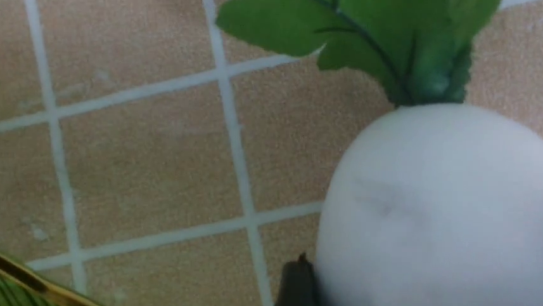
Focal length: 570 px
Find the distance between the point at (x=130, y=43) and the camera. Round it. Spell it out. Six inches.
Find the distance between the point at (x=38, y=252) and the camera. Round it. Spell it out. Seven inches.
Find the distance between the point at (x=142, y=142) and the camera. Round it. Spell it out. Six inches.
